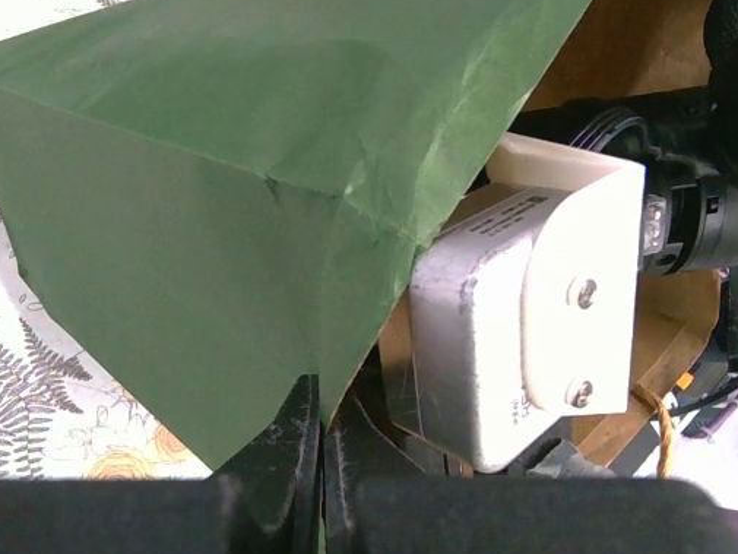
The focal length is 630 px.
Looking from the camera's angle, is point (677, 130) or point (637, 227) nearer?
point (637, 227)

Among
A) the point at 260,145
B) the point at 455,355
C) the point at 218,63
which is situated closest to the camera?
the point at 455,355

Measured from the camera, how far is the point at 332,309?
0.392 feet

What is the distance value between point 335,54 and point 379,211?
0.05 meters

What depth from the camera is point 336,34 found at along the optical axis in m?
0.14

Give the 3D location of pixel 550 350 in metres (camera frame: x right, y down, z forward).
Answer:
(0.029, 0.012, 0.102)

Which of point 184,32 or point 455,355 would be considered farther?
point 184,32

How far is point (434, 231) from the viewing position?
0.11 m

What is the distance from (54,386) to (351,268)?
0.924ft

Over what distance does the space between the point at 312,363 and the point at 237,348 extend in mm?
31

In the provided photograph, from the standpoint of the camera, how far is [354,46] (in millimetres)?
136

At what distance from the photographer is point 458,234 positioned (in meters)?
0.11

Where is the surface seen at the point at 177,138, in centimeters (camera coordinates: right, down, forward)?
(-4.4, -3.2, 14.4)

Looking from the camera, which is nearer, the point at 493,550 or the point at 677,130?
the point at 493,550

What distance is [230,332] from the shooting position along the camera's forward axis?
15.4 cm

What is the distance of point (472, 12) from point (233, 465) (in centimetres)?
9.4

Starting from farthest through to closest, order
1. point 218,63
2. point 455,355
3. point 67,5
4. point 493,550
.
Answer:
point 67,5, point 218,63, point 455,355, point 493,550

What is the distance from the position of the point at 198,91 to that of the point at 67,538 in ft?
0.45

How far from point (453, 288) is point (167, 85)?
0.348 feet

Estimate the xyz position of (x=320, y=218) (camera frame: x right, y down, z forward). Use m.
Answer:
(-0.009, -0.010, 0.114)

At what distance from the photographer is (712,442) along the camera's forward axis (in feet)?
1.79

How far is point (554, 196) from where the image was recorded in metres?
0.11

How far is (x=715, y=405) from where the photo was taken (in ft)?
1.81
